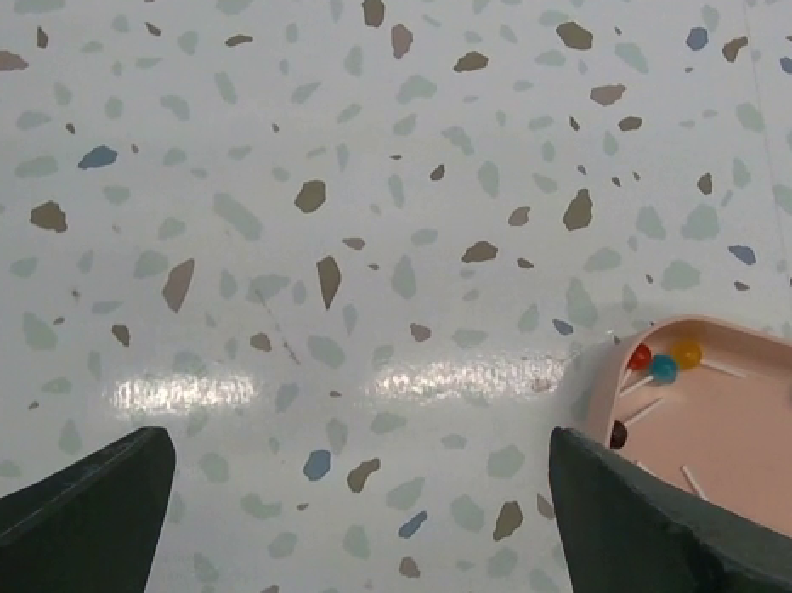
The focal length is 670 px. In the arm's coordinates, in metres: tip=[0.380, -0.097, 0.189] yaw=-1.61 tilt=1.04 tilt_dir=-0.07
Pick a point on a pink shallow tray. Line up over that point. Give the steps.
Pink shallow tray: pixel (724, 412)
Going straight down, the gripper lands at: (356, 456)
Offset right in the picture ≈ 0.185 m
Offset up in the picture ≈ 0.021 m
Picture right, in the arm's axes = (cos(yaw), sin(yaw)) = (cos(-1.61), sin(-1.61)) = (-0.039, -0.999)
Picture up, in the arm's axes = (-sin(yaw), cos(yaw)) = (0.999, -0.039)
Move = offset right · picture right + offset up · picture up = 0.185 · (-0.039, -0.999) + 0.021 · (0.999, -0.039) = (0.014, -0.186) m
Target = tip + move = (0.380, -0.097) + (0.014, -0.186) = (0.394, -0.283) m
Distance to move = √(0.014² + (-0.186)²) = 0.187 m
Lined up before moving (within 0.02 m)? 0.187 ≥ 0.02, so no
